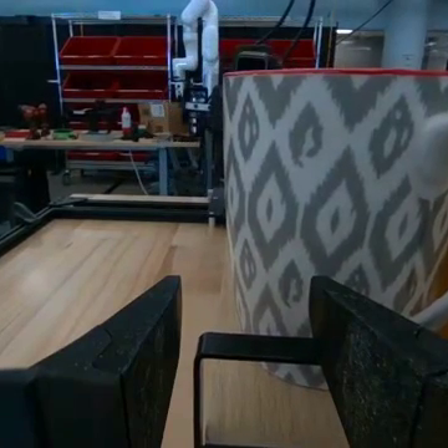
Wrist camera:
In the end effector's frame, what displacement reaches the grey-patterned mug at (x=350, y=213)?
Should be 3.4 centimetres to the right, 1.5 centimetres up and 2.8 centimetres forward.
